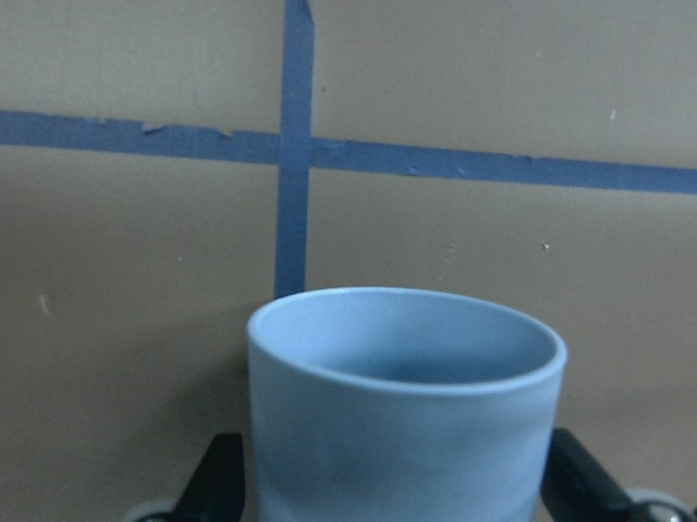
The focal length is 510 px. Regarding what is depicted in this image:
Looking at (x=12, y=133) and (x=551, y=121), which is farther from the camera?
(x=551, y=121)

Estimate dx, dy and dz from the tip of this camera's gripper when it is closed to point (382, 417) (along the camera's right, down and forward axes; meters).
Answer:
(-0.005, -0.022, -0.044)

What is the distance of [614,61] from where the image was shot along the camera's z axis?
0.622 feet

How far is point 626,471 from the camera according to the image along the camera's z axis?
20.3cm

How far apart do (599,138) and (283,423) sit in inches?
6.08

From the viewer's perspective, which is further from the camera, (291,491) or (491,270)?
(491,270)

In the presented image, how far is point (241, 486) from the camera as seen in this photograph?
0.483ft

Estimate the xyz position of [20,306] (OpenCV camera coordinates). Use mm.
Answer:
(-100, 13, 152)

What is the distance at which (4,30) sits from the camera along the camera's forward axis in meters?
0.147

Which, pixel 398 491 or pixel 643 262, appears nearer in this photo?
pixel 398 491

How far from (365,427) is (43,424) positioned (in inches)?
4.19

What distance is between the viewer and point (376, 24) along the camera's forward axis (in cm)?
16.9

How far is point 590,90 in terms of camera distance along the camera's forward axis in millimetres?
188

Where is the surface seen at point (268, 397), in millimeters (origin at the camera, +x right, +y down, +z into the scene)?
(-22, 36, 136)

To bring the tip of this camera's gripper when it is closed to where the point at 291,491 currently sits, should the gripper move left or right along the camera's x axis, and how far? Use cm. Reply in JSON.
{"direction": "left", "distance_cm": 2.7}

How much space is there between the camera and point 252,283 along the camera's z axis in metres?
0.167

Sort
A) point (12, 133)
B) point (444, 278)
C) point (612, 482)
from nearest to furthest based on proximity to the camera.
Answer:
point (612, 482) < point (12, 133) < point (444, 278)

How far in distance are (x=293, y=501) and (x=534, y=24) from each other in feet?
0.577

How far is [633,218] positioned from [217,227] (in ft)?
0.513

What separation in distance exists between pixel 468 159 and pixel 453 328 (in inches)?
2.37

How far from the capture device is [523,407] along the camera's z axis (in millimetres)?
139

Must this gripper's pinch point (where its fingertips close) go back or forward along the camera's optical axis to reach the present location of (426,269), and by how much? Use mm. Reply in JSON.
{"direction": "forward", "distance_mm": 19}

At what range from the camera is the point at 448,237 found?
7.09 inches

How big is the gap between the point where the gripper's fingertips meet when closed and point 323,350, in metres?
0.036

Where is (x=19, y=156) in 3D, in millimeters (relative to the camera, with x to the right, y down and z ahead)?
(-98, -32, 150)

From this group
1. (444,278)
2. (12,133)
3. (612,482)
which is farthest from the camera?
(444,278)

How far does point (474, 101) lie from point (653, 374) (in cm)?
13.1
